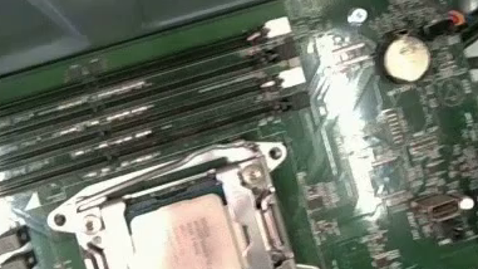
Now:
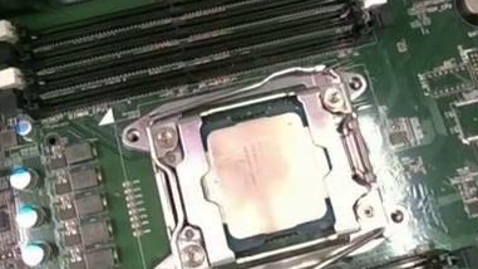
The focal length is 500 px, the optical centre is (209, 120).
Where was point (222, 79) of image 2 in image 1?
[145, 156]
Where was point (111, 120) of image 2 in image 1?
[36, 204]
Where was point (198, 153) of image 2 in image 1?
[123, 237]
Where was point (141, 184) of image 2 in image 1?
[72, 264]
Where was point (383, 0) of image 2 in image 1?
[300, 80]
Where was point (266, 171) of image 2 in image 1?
[188, 251]
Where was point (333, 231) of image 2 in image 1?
out of view
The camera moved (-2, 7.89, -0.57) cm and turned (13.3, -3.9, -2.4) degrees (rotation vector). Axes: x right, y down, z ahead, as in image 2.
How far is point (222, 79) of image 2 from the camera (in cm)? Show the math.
Same point in image 1: (145, 156)
Lens distortion: small
Without the rotation = (145, 156) rotated by (-13.3, 3.9, 2.4) degrees = (173, 274)
Shift in y = 274 - 79 = 195 px
Pixels from centre = 274 - 120 = 154 px
Depth = (focal length * move down - pixels from centre * move ahead) / shift = (500 * 7.89 - 154 * (-0.57)) / 195 = (3945 - (-87.78)) / 195 = 4032.78 / 195 = 20.7 cm
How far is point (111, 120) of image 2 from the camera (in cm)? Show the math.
Same point in image 1: (36, 204)
Lens distortion: small
Without the rotation = (36, 204) rotated by (-13.3, 3.9, 2.4) degrees = (57, 320)
Shift in y = 320 - 120 = 200 px
Pixels from centre = 320 - 120 = 200 px
Depth = (focal length * move down - pixels from centre * move ahead) / shift = (500 * 7.89 - 200 * (-0.57)) / 200 = (3945 - (-114)) / 200 = 4059 / 200 = 20.3 cm
